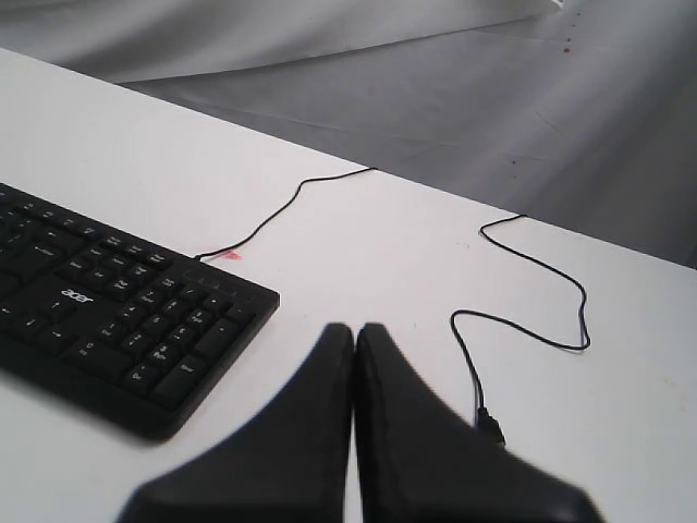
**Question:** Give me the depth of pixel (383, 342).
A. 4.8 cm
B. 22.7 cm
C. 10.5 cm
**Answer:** C

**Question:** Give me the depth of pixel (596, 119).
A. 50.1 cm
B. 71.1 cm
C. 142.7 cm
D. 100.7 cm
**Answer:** D

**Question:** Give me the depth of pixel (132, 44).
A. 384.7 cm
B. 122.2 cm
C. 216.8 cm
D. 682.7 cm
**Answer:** B

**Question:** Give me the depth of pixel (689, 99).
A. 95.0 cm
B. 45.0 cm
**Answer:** A

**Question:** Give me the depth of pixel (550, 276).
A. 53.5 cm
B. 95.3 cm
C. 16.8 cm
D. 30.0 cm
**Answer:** A

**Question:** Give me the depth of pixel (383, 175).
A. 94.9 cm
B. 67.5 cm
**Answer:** B

